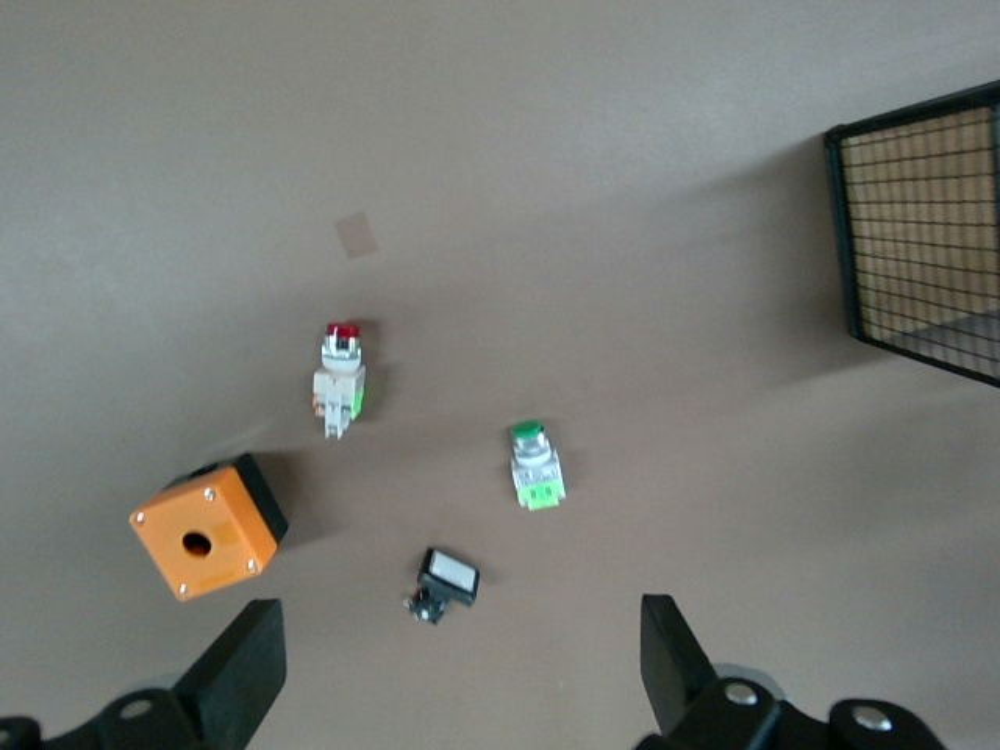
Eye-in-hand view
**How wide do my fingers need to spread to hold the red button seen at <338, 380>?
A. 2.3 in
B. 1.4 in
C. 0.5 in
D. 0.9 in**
B

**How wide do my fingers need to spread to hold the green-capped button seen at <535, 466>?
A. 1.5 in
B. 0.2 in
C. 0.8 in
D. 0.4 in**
A

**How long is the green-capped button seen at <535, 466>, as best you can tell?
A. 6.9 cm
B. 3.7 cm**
A

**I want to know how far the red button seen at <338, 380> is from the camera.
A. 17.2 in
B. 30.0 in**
A

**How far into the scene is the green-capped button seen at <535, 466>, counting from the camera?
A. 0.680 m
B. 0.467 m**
B

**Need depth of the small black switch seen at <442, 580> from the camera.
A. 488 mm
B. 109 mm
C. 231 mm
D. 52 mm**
A

